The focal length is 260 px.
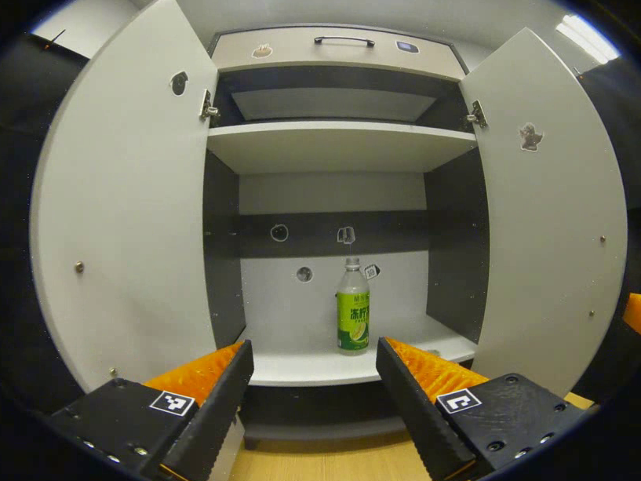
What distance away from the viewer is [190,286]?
286 millimetres

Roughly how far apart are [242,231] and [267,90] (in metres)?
0.376

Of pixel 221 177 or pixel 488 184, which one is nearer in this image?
pixel 488 184

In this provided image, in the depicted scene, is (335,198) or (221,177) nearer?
(221,177)

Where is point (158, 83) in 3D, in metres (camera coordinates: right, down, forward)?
(-0.166, -0.180, 0.168)

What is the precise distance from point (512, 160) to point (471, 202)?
0.154m

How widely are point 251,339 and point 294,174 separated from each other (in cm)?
45.8

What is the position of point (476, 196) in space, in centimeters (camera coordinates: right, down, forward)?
(29.5, -9.2, 40.7)

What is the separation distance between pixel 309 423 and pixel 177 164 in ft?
2.025

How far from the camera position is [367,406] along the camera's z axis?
0.491 meters

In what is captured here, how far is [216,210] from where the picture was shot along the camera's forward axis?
44.3 cm

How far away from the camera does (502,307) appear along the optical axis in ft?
1.072

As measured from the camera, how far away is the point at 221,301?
1.470ft

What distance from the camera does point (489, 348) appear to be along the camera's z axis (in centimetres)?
34.1

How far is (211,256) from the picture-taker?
0.408 meters

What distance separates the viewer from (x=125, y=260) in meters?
0.163

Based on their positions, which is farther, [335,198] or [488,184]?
[335,198]
